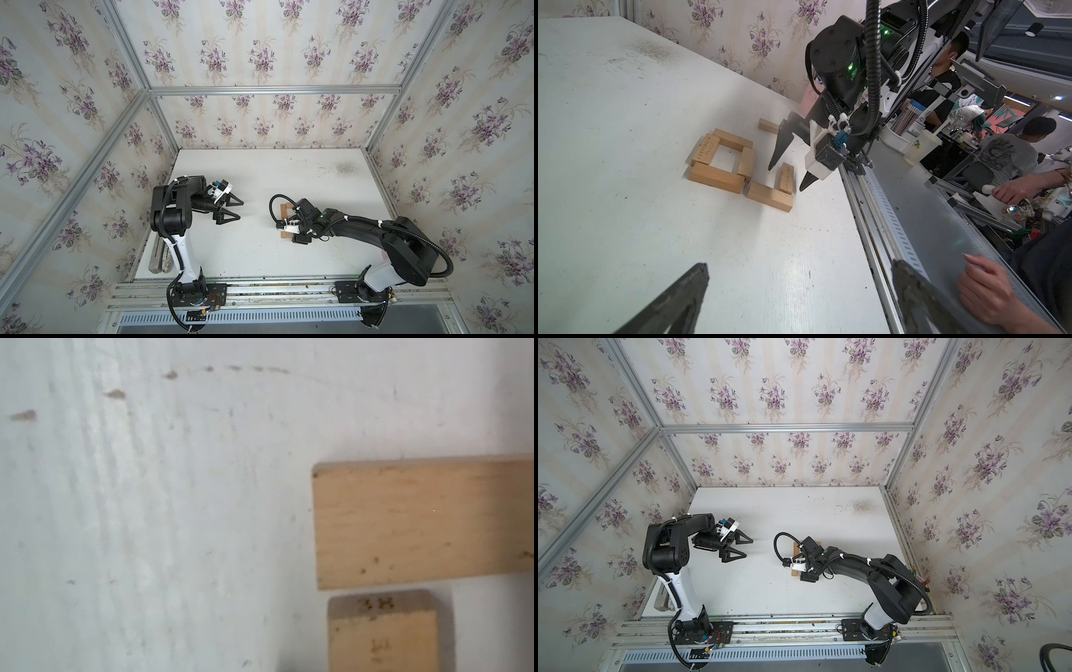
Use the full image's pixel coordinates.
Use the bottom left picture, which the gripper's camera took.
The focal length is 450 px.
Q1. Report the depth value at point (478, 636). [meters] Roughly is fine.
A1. 0.11 meters

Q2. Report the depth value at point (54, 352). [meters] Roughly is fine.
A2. 0.11 meters

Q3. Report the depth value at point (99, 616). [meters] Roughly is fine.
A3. 0.12 meters

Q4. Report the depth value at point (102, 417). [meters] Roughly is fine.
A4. 0.11 meters

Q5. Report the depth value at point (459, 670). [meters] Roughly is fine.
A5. 0.11 meters

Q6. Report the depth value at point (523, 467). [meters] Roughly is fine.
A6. 0.09 meters

